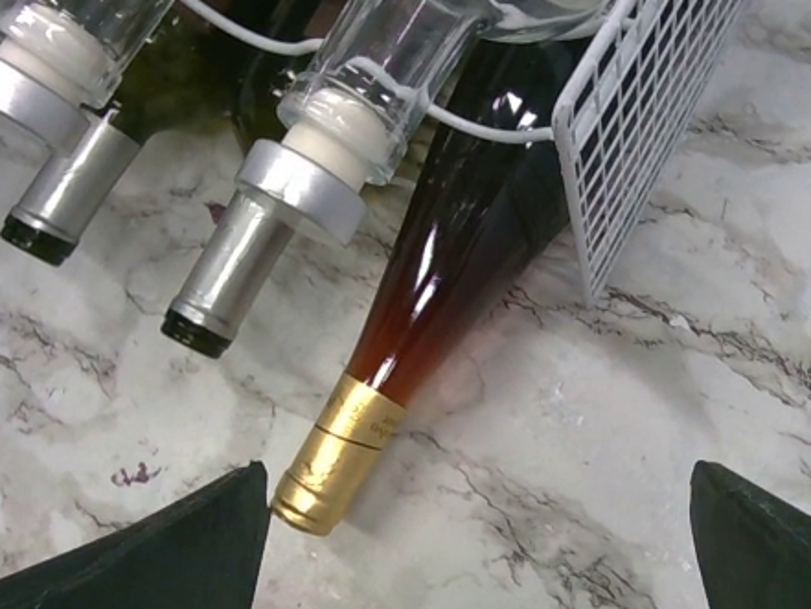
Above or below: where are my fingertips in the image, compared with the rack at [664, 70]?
below
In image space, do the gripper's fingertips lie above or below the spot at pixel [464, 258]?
below
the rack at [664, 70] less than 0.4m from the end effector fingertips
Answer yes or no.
yes
